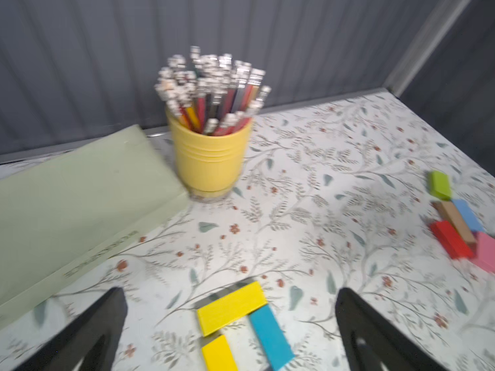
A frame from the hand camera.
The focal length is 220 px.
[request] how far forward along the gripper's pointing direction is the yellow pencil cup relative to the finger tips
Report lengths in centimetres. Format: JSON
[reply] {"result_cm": 20.1}
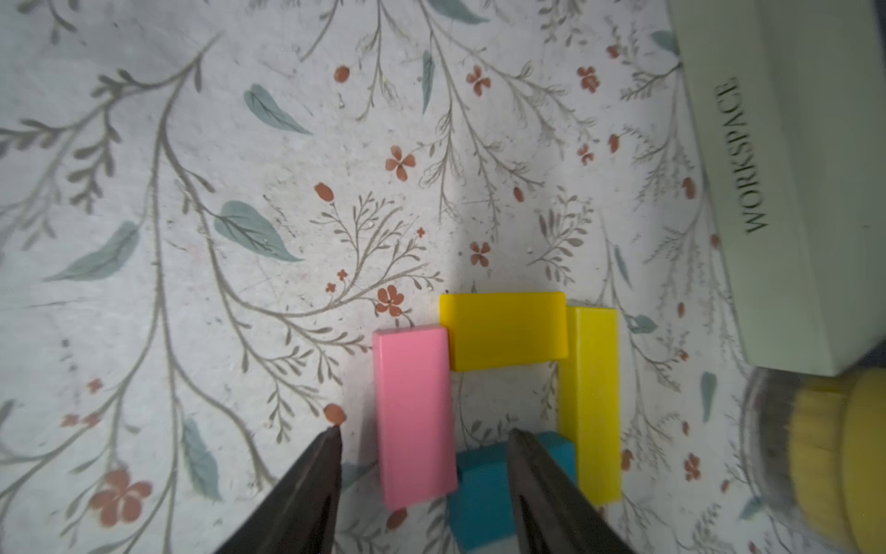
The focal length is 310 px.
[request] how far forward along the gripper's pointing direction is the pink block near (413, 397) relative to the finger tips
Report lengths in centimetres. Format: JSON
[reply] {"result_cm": 2.4}
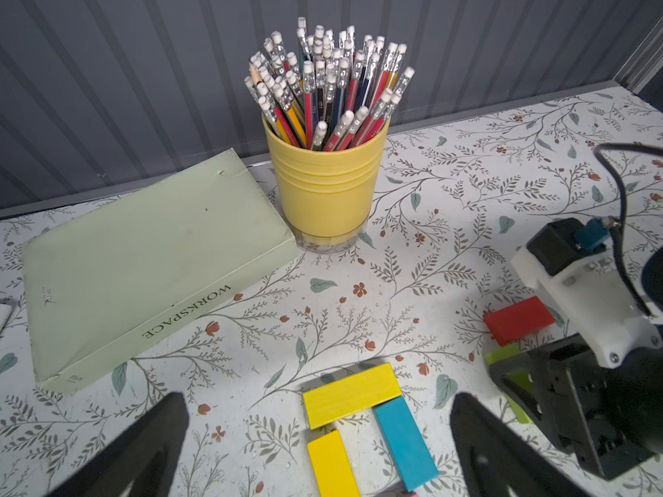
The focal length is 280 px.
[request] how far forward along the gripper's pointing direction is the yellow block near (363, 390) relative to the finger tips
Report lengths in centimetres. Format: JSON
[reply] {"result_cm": 11.4}
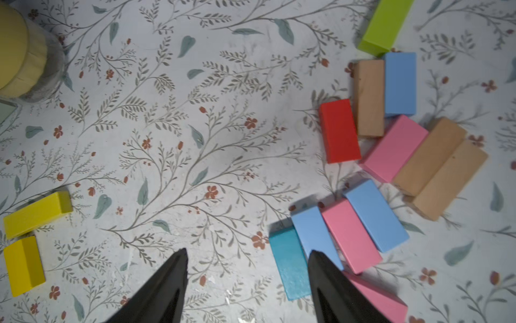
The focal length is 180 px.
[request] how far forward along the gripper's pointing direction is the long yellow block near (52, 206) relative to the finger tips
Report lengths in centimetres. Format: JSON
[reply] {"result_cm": 11.6}
